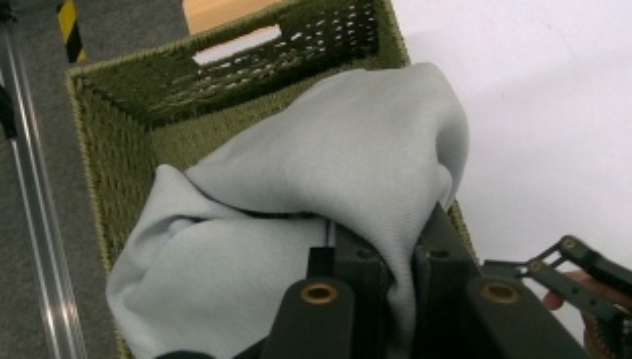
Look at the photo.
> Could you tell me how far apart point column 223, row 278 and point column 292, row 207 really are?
approx 3.3 cm
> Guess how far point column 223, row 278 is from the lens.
About 12.0 cm from the camera.
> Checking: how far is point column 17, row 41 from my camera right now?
128.5 cm.
